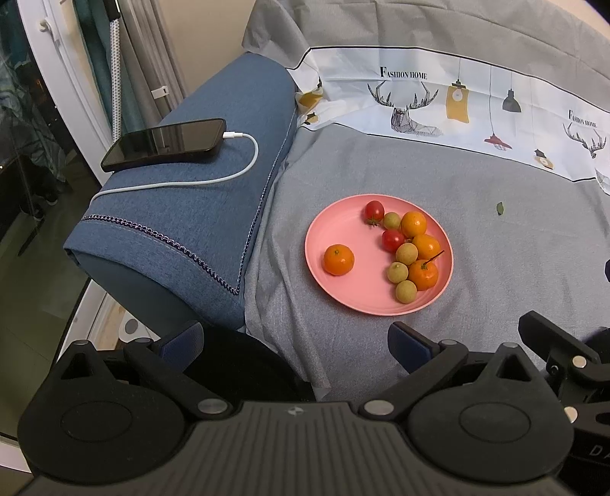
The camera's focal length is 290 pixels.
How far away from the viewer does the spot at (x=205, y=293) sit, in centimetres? 26.0cm
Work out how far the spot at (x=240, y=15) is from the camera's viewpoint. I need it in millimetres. 652mm
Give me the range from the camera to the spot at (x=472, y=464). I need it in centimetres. 3.6cm
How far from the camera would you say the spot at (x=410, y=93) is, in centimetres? 58.4cm
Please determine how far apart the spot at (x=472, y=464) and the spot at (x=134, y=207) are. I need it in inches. 11.9in
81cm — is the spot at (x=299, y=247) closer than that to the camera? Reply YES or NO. YES
